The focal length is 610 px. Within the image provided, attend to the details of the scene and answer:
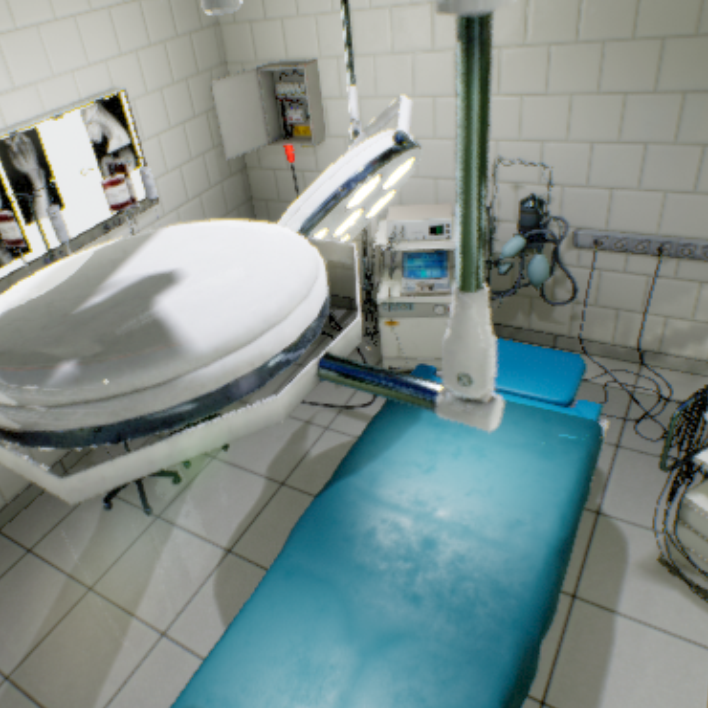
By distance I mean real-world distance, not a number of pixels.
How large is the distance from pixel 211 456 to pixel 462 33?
3.38m

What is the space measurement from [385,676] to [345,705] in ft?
0.42

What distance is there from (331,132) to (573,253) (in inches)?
67.4

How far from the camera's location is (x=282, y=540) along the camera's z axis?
310cm

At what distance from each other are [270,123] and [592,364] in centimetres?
262

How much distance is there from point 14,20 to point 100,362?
115 inches

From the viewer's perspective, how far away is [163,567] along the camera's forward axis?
3.00 meters

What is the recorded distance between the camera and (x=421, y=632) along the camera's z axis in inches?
68.5

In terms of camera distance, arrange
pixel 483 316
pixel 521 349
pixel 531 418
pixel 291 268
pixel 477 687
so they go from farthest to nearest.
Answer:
pixel 521 349
pixel 531 418
pixel 477 687
pixel 291 268
pixel 483 316

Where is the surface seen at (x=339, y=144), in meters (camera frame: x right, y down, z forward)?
(-0.12, -1.42, 4.12)

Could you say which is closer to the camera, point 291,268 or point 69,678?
point 291,268

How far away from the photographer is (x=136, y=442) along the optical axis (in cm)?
378

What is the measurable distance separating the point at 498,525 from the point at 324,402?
2067 mm

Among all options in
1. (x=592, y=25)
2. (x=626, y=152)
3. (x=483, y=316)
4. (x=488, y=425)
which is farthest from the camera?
(x=626, y=152)

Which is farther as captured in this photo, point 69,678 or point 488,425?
point 69,678

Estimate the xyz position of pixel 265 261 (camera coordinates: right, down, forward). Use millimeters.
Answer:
(-140, -142, 922)

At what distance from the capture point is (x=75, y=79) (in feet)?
10.2

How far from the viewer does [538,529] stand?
6.57 feet

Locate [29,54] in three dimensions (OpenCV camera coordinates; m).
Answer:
(-1.64, -1.51, 2.86)

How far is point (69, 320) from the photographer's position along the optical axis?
0.84m

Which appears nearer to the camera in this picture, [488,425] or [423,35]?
[488,425]

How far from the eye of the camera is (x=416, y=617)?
178cm

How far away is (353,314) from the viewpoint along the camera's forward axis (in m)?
4.82
